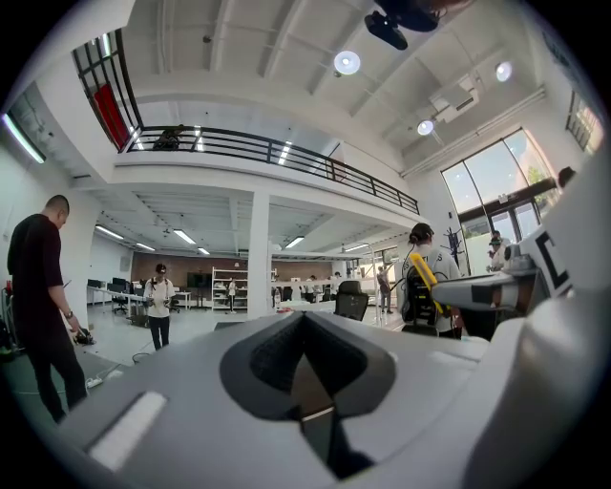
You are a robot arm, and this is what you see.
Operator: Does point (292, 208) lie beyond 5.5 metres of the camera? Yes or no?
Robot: no
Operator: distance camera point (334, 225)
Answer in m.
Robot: Close to 3.68 metres.
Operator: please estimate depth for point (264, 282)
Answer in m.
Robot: The depth is 1.56 metres.
